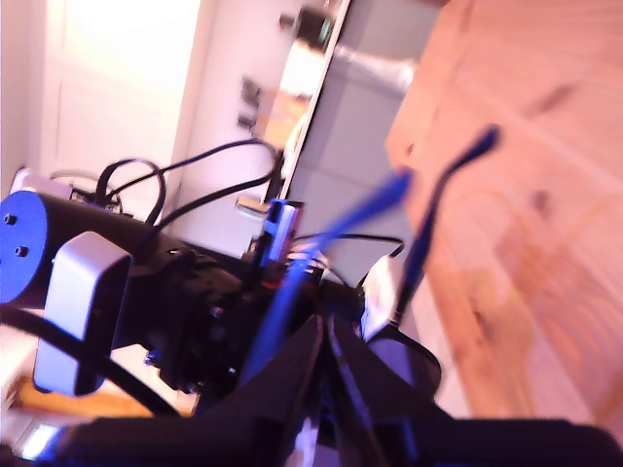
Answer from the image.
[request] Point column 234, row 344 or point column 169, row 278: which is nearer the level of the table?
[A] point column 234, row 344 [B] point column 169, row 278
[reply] A
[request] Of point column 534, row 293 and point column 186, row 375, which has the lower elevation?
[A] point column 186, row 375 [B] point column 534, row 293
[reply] B
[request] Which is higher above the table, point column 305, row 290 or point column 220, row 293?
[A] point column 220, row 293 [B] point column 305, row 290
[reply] A
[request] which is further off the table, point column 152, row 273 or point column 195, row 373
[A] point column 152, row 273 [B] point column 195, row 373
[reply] A
